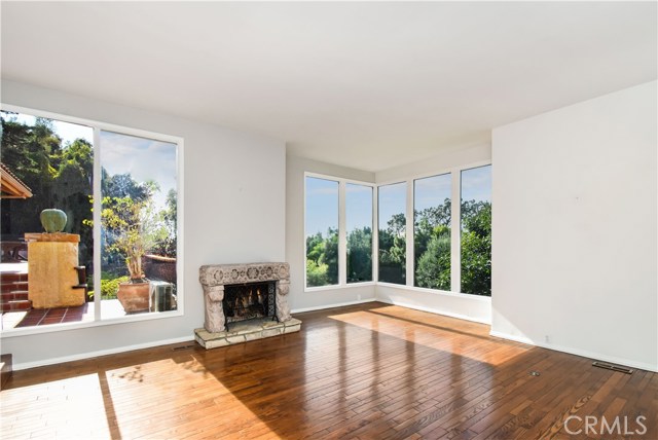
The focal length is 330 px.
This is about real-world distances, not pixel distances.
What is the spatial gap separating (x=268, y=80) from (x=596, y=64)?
318 cm

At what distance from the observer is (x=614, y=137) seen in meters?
3.72

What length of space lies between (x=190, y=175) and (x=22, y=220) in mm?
1846

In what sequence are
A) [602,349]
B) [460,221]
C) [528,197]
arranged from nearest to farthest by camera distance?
[602,349]
[528,197]
[460,221]

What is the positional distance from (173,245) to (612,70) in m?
5.40

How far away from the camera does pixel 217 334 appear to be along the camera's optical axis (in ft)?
14.2

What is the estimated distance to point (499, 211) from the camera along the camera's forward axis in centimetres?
475

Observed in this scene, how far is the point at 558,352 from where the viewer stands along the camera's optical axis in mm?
4035

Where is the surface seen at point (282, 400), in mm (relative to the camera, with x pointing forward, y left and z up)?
(2818, 403, -1553)

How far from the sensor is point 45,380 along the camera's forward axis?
3184 mm

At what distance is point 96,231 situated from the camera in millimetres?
3943

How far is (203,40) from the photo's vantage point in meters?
2.74

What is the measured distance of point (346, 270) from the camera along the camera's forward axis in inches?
282

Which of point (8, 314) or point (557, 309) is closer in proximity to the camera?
point (8, 314)

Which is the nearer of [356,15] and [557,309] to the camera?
[356,15]

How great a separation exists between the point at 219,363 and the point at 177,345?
0.95m

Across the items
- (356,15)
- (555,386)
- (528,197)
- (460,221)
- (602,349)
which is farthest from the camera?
(460,221)

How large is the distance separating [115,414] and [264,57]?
3.24 meters

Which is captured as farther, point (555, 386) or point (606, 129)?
point (606, 129)

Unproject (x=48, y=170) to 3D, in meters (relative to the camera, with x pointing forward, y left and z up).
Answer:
(3.72, 3.18, 0.57)

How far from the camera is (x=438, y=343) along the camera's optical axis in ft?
14.4

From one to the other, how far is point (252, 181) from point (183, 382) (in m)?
2.95

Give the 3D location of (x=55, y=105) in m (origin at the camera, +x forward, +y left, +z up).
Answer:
(3.70, 3.09, 1.29)
